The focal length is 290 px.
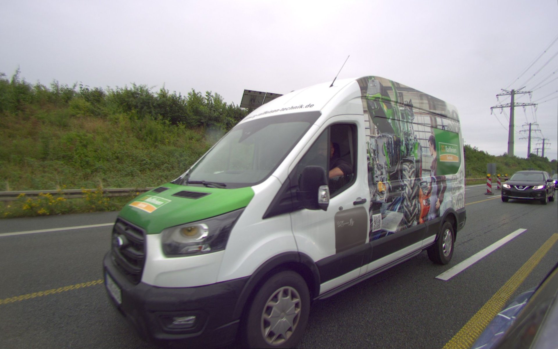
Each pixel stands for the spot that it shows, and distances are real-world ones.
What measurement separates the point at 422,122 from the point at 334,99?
5.96ft

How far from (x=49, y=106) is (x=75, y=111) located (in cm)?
136

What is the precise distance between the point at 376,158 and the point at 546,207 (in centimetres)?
1400

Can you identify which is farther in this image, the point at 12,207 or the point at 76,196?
the point at 76,196

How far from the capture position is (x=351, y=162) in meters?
3.04

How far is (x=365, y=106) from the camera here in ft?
10.6

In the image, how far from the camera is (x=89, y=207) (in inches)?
402

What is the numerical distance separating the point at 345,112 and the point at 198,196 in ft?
5.55

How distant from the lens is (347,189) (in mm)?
2906

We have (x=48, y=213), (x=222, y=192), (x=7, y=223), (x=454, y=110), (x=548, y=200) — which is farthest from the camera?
(x=548, y=200)

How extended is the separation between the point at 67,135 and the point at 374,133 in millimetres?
16617

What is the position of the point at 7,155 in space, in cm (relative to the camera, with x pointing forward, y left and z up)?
(1300, 1206, 70)

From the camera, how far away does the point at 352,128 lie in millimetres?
3405

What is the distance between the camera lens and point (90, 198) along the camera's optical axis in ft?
33.1

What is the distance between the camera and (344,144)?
3.54m

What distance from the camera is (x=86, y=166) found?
47.5 feet

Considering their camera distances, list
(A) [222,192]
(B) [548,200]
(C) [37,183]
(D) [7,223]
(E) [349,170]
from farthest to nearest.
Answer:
(B) [548,200] > (C) [37,183] > (D) [7,223] > (E) [349,170] > (A) [222,192]

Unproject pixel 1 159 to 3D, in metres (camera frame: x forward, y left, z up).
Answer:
(12.82, 12.19, 0.49)

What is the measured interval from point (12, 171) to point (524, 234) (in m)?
18.2

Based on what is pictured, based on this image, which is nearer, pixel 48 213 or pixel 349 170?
pixel 349 170

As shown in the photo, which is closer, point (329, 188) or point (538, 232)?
point (329, 188)

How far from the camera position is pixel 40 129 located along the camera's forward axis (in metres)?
15.2

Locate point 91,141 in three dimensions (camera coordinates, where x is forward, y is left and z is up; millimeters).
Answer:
(15217, 9720, 1511)
